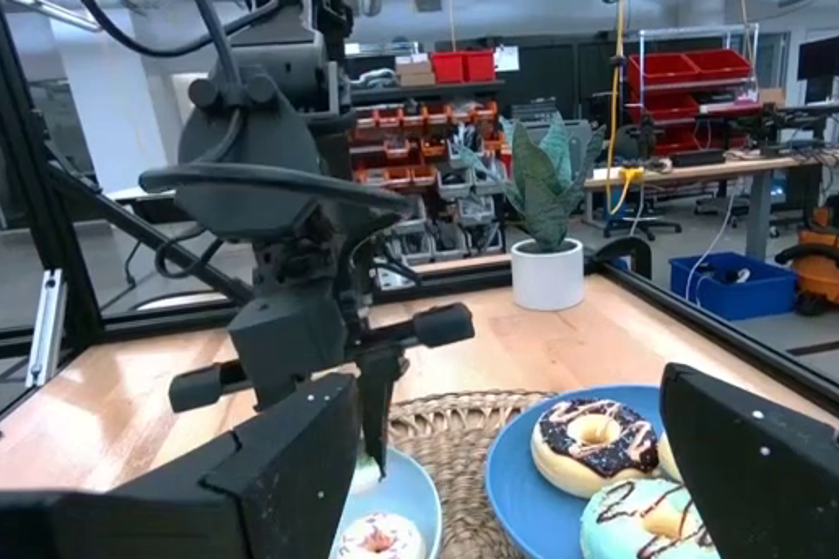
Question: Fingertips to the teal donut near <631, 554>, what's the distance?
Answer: Roughly 18.2 centimetres.

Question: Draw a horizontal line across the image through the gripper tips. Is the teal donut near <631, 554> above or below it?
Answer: In the image, the teal donut near <631, 554> is below the gripper tips.

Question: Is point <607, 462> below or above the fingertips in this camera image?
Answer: Point <607, 462> appears below the fingertips in the camera image.

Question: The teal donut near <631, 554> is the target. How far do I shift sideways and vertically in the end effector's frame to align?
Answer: Aligning the claw with the teal donut near <631, 554> in the tool frame takes 6.8 centimetres right and 14.3 centimetres down.

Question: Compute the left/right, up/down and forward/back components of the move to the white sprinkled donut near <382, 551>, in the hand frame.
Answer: The move is 5.4 centimetres left, 17.1 centimetres down and 11.8 centimetres forward.

